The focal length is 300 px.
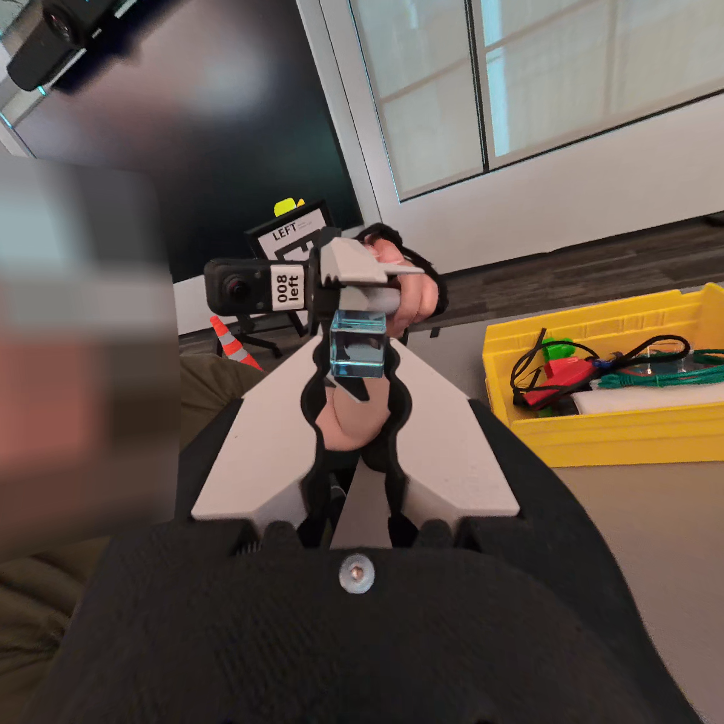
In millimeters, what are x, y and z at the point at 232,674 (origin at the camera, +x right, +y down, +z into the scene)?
(-17, 41, 40)

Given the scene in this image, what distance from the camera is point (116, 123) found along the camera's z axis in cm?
138.3

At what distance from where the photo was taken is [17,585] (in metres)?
0.255

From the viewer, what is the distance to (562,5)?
5.993ft

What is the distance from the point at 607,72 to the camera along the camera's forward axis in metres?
1.921

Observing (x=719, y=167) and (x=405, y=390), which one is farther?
(x=719, y=167)

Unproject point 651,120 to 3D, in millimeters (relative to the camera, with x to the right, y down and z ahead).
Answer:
(1860, -1550, 1952)

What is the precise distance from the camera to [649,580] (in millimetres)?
270

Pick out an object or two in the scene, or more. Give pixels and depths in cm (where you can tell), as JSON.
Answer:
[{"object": "clear glass-like cube", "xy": [357, 348]}, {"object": "orange cone", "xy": [231, 344], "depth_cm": 176.9}]

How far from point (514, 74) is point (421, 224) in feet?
3.564

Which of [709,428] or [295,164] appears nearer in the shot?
[709,428]

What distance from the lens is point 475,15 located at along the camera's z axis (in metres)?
1.941

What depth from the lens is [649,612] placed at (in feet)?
0.835

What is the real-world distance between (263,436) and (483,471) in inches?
2.21

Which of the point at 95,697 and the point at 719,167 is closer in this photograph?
the point at 95,697

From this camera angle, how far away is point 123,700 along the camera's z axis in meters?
0.038

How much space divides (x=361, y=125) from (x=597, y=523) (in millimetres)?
2885

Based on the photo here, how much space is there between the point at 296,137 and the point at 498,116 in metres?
1.785
